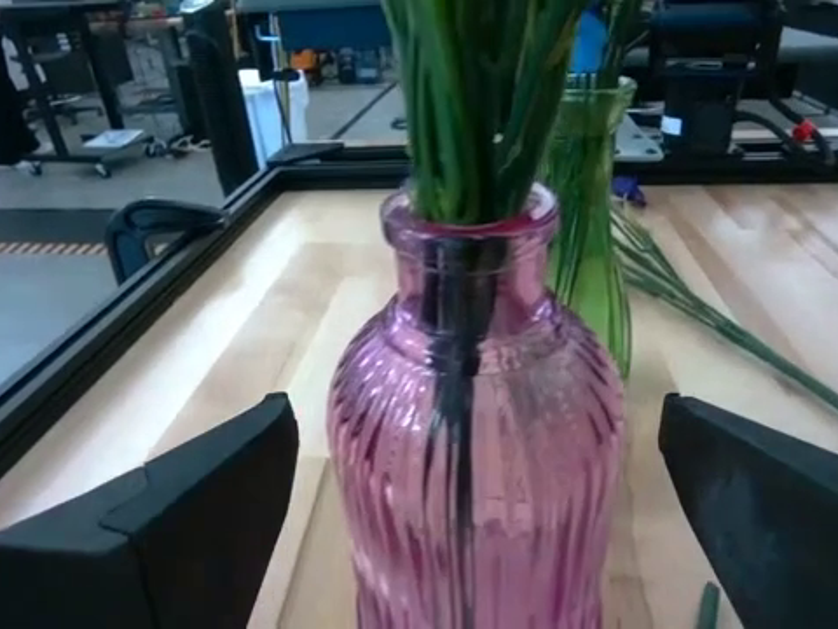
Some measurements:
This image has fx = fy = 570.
Lining my fingers up with the pink vase @ x=472, y=439 takes a sideways move of 3 millimeters to the left.
The pink vase @ x=472, y=439 lies at roughly 96 millimeters from the camera.
